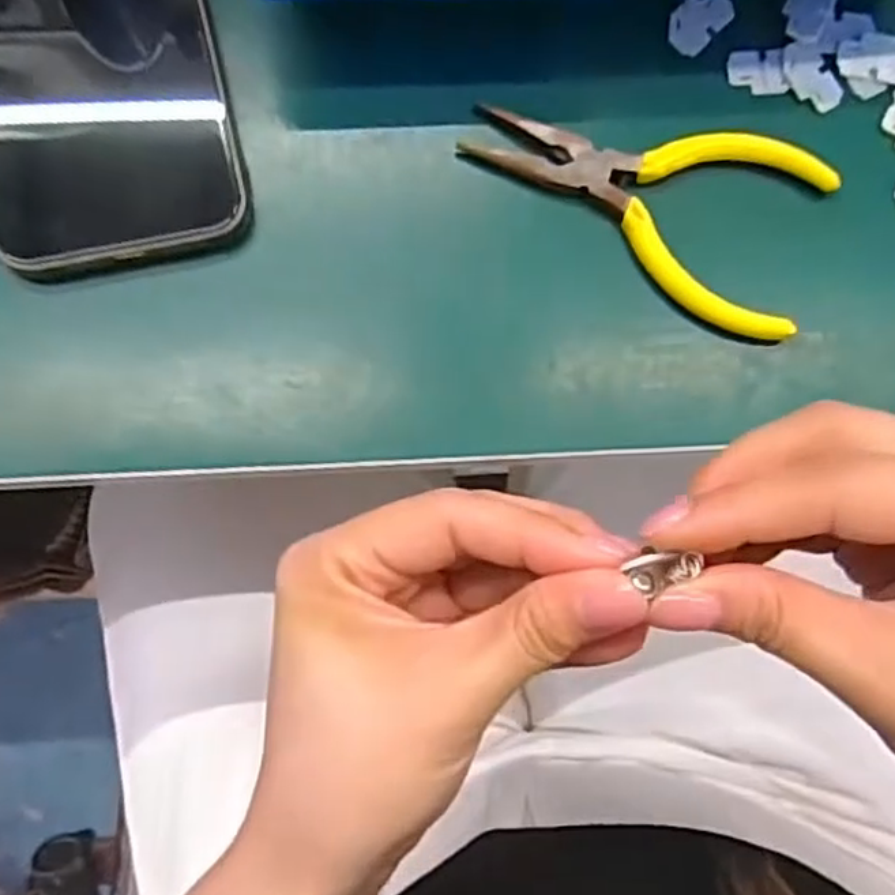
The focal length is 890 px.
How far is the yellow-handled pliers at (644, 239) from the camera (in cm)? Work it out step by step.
Edge pixels: (478, 107), (795, 335)
Actual size across the view ~ 13.1 cm
Apparent size = sqrt((795 - 478)**2 + (335 - 107)**2) = 390 px
Distance = focal length * actual size / apparent size = 890 * 13.1 / 390 = 29.9 cm
